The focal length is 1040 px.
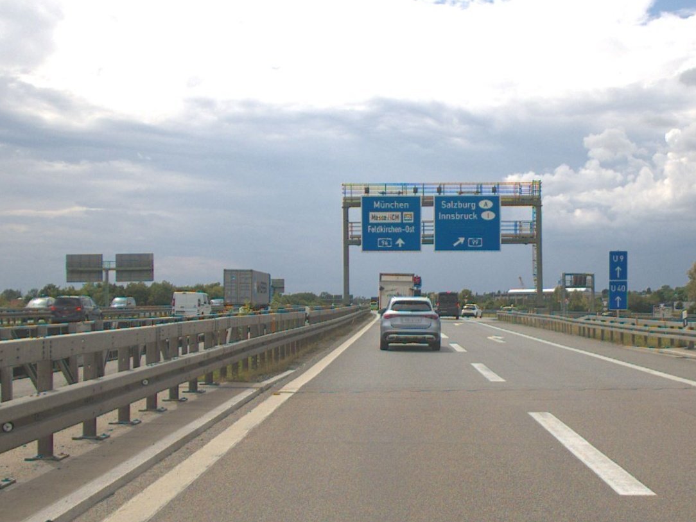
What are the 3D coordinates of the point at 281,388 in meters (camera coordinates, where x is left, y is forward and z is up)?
(1.11, 17.47, -2.05)

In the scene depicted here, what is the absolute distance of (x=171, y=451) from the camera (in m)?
10.1

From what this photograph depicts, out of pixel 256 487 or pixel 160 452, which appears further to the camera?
pixel 160 452

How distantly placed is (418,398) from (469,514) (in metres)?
8.44

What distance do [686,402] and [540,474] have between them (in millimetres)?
7290

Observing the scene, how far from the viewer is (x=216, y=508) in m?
7.59

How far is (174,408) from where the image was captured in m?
13.8

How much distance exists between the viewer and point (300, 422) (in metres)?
12.7

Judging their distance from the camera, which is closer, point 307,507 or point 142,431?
point 307,507

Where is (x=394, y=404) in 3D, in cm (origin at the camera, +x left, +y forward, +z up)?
(-68, 1503, -199)

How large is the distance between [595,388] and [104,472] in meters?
10.8

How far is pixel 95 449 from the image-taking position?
32.6 ft

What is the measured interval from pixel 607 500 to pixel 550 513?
0.72 metres

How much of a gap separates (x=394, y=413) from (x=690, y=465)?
499cm

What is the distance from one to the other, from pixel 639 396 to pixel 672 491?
8242 millimetres

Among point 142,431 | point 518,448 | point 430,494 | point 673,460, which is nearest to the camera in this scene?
point 430,494

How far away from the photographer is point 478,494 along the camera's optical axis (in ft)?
26.7

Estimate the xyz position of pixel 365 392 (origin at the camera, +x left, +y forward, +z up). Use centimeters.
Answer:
(-29, 1691, -205)

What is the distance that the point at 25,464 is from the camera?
355 inches

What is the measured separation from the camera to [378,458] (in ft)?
32.6

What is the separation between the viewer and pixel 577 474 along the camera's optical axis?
352 inches

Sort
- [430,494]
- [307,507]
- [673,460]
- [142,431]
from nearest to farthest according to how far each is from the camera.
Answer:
[307,507]
[430,494]
[673,460]
[142,431]

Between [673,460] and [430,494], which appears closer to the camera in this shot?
[430,494]
